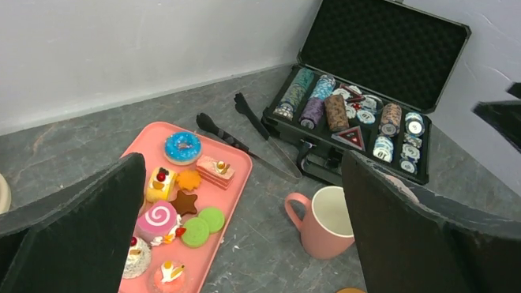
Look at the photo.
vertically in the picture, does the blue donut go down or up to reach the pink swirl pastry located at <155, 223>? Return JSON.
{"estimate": "down"}
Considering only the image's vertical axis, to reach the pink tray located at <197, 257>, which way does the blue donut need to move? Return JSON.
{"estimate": "down"}
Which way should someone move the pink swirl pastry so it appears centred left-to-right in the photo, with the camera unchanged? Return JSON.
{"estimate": "right"}
